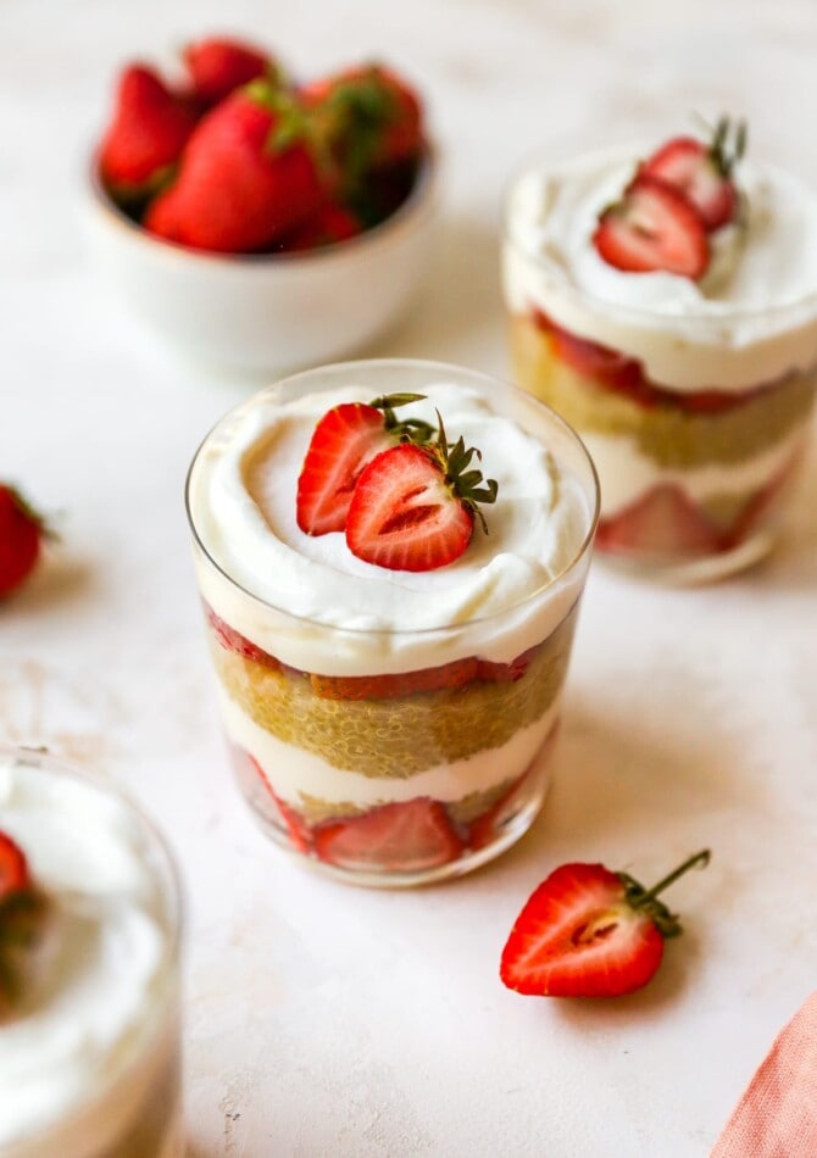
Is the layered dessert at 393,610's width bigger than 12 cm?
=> no
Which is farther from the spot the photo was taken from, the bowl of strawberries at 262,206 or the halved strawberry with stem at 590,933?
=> the bowl of strawberries
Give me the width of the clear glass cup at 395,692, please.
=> 6.9 cm
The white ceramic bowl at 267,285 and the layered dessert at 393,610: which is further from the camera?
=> the white ceramic bowl
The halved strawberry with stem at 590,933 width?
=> 2.9 cm
